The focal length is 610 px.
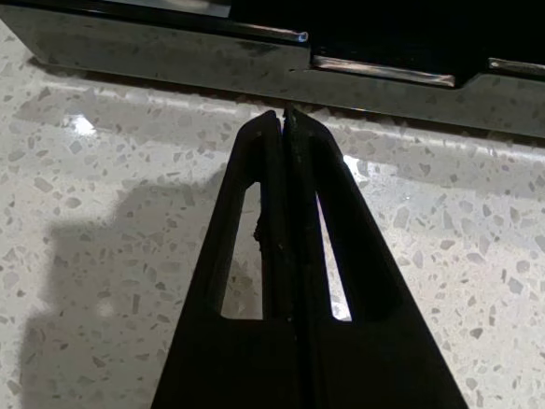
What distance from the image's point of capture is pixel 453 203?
0.202 m

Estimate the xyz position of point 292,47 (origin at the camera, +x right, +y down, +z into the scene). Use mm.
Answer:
(5, -40, 151)

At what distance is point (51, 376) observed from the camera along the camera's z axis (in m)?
0.186

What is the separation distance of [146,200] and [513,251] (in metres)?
0.120

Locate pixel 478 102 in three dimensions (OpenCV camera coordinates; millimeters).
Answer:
(58, -29, 173)

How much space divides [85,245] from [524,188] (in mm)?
145

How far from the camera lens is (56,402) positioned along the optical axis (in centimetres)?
18.5

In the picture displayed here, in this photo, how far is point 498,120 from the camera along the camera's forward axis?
0.186 m

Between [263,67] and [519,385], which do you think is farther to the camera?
[519,385]

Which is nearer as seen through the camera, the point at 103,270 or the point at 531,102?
the point at 531,102

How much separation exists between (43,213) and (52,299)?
2.8cm

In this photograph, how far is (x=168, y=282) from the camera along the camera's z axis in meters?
0.194

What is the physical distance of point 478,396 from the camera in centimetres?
19.1

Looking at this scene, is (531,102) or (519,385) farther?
(519,385)

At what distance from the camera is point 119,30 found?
0.508ft

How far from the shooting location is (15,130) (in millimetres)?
200

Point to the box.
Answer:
(399, 44)

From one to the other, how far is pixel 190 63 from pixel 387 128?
0.072 meters
